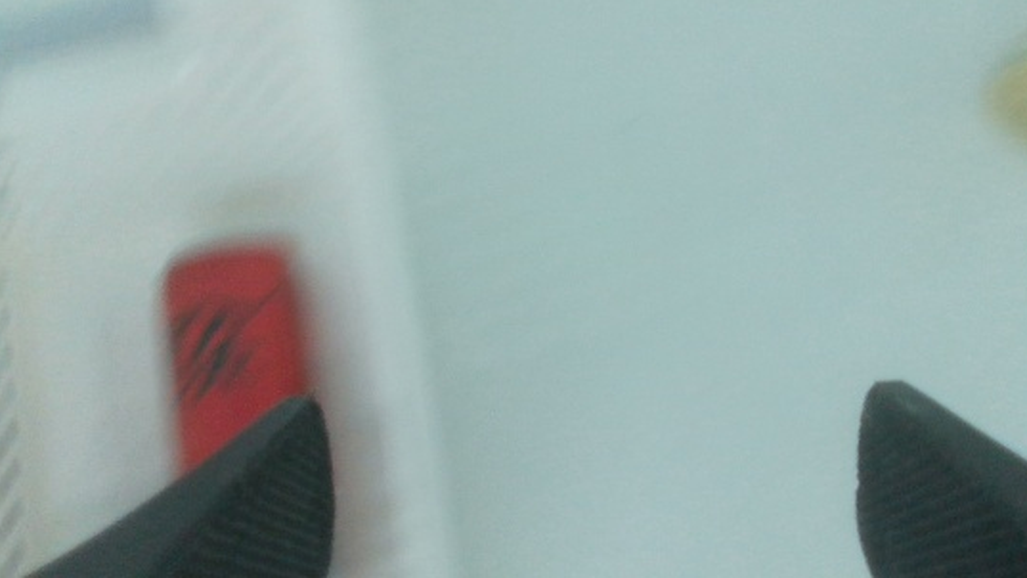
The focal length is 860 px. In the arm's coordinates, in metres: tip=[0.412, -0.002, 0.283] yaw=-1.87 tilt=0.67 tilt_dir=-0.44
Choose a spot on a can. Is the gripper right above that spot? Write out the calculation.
Can: pixel (234, 358)
Where the gripper would land: (516, 488)
Offset right in the picture ≈ -0.105 m
Offset up in the picture ≈ 0.047 m
Picture right, in the arm's axes = (cos(yaw), sin(yaw)) = (cos(-1.87), sin(-1.87)) = (-0.295, -0.956)
Picture up, in the arm's axes = (-sin(yaw), cos(yaw)) = (0.956, -0.295)
Move = offset right × picture right + offset up × picture up = -0.105 × (-0.295, -0.956) + 0.047 × (0.956, -0.295) = (0.076, 0.087) m
Target = tip + move = (0.412, -0.002) + (0.076, 0.087) = (0.488, 0.085) m
Distance to move = √(0.076² + 0.087²) = 0.116 m
Lined up (within 0.02 m)? 0.116 ≥ 0.02, so no
